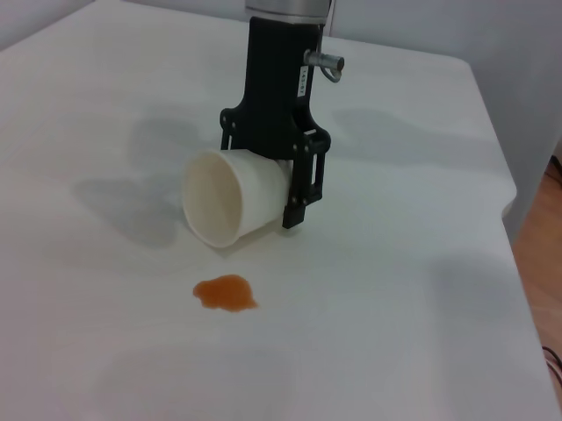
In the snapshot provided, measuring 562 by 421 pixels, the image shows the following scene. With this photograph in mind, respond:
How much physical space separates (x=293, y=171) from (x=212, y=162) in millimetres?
59

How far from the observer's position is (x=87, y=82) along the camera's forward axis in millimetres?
610

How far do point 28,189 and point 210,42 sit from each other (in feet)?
1.386

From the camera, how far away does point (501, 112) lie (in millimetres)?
877

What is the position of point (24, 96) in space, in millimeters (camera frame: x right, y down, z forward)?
(-261, -122, 562)

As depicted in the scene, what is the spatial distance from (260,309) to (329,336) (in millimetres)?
48

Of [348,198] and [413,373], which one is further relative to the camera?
[348,198]

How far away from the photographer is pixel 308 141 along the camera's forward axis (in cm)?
36.9

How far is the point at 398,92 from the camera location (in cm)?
70.1

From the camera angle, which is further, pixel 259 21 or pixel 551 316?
pixel 551 316

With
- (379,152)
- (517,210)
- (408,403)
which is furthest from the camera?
(517,210)

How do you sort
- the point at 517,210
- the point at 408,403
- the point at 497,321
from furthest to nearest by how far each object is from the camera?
the point at 517,210, the point at 497,321, the point at 408,403

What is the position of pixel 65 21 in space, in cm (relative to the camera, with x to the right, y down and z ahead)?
(-29.7, -27.2, 76.6)

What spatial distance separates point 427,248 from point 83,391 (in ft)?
0.895

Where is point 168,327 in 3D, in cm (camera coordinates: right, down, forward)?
(-6.6, 7.1, 33.1)

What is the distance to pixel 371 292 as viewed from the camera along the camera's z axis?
1.246 ft

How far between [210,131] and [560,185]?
6.440 feet

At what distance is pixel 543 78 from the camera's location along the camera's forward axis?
83.1cm

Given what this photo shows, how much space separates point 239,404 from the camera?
29.3 cm

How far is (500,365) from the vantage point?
339mm

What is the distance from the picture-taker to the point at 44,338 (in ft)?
1.028

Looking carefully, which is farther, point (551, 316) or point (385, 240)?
point (551, 316)

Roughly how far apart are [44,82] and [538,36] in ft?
2.250
